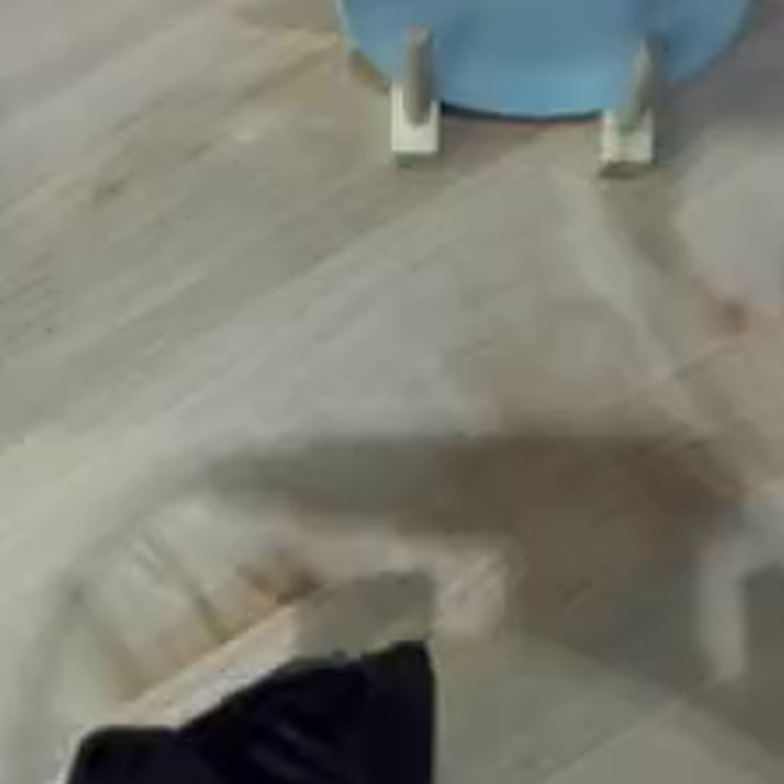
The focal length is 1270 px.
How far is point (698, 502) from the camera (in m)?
0.417
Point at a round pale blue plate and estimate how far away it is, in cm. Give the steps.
Position in the image: (540, 22)
Edges: (347, 29), (736, 32)
Apparent size = sqrt((736 - 347)^2 + (32 - 29)^2) = 389 px
Actual size ≈ 11.3 cm
Depth = focal length * actual size / apparent size = 1270 * 11.3 / 389 = 36.9 cm
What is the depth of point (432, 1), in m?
0.355
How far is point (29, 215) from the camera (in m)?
0.414
